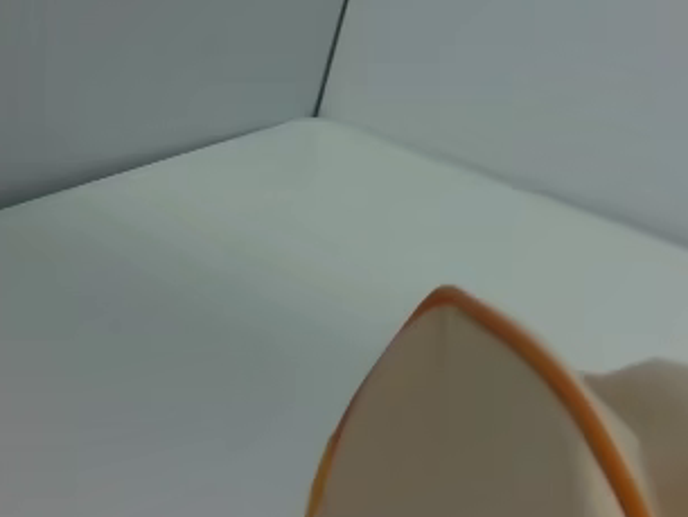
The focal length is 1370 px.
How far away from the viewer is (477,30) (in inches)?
36.43

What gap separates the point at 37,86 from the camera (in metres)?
0.642

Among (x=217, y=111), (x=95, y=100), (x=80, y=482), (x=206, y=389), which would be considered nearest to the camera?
(x=80, y=482)

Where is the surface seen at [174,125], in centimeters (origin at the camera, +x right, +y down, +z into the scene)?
(-9.8, -7.7, 79.1)

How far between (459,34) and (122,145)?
287 millimetres

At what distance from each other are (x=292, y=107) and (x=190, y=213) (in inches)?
9.46

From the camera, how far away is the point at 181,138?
803 millimetres

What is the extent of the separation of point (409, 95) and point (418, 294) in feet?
0.933

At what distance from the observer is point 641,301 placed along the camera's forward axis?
0.778 m

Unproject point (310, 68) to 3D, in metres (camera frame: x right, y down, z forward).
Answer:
(-0.023, -0.131, 0.944)

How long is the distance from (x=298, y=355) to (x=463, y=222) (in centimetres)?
26.1

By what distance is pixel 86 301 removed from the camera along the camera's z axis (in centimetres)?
58.2

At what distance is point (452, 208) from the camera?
0.851 metres

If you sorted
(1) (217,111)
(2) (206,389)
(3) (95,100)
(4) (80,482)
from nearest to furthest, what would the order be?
(4) (80,482), (2) (206,389), (3) (95,100), (1) (217,111)

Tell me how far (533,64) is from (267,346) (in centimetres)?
39.7

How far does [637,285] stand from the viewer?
802 millimetres

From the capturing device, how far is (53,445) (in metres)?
0.469

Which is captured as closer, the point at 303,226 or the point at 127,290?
the point at 127,290

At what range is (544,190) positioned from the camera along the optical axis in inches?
36.61

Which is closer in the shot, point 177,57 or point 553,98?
point 177,57

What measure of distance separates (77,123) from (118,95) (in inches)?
1.47

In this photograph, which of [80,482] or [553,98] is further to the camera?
[553,98]

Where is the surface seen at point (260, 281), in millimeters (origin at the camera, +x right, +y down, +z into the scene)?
(-40, 11, 659)
